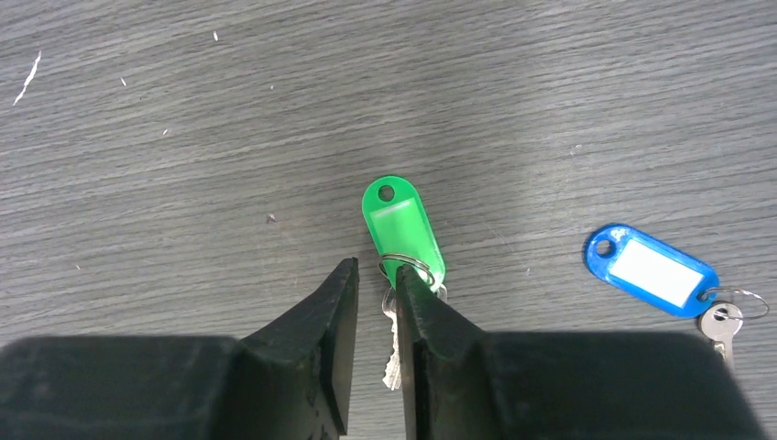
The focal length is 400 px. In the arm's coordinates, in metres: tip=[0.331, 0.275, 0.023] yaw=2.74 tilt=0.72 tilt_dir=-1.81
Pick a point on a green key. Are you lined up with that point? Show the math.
Green key: at (403, 229)
Going straight down, the gripper lands at: (379, 266)
Gap right in the image ~ 0.010 m
Gap up in the image ~ 0.016 m
Image right, in the arm's axes = (cos(yaw), sin(yaw)) = (cos(2.74), sin(2.74)) = (-0.920, 0.391)
Image up, in the arm's axes = (-sin(yaw), cos(yaw)) = (-0.391, -0.920)
Move = gap right * image right + gap up * image up = 0.010 * (-0.920, 0.391) + 0.016 * (-0.391, -0.920) = (-0.015, -0.011) m
Goal = tip + move = (0.331, 0.275) + (-0.015, -0.011) = (0.316, 0.264) m
Distance to move = sqrt((-0.015)**2 + (-0.011)**2) = 0.019 m
Lined up (within 0.02 m)? 0.019 < 0.02, so yes
